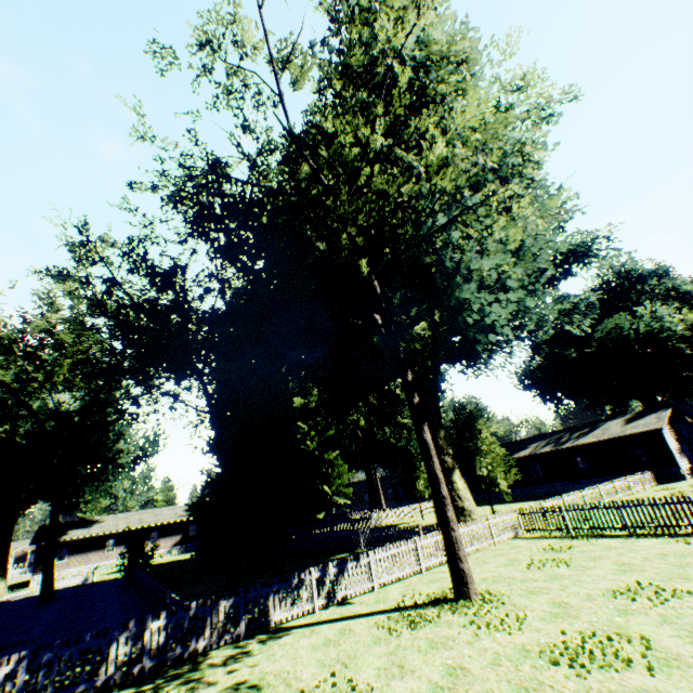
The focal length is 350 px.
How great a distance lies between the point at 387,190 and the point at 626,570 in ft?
44.0

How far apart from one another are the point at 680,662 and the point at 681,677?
0.50 m

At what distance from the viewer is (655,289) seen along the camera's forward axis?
1984 inches

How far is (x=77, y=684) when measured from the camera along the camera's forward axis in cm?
916

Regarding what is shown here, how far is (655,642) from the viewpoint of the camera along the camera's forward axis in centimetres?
633

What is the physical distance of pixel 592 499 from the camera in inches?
921

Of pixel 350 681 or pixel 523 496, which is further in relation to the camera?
pixel 523 496

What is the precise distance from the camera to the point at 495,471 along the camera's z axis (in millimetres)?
21203

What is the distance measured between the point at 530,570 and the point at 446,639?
5.91m

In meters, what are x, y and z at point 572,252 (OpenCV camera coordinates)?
(22.32, -9.26, 34.25)

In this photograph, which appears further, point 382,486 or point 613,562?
point 382,486

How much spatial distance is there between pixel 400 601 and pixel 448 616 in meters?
2.43

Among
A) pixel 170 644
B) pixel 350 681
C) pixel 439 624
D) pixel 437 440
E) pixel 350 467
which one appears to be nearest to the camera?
pixel 350 681

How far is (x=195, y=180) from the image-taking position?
12719mm

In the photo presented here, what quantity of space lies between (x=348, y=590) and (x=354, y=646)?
431 cm

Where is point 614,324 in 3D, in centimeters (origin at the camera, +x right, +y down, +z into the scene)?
(3534, -293, 4569)

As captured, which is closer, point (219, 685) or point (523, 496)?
point (219, 685)

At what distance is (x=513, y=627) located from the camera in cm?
795

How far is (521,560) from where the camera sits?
44.4 ft

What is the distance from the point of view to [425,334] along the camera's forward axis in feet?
45.8

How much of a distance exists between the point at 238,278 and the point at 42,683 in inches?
484

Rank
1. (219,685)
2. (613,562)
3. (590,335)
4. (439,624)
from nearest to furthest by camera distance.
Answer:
(219,685), (439,624), (613,562), (590,335)

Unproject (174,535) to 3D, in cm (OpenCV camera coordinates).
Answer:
(-2461, 2710, 4969)
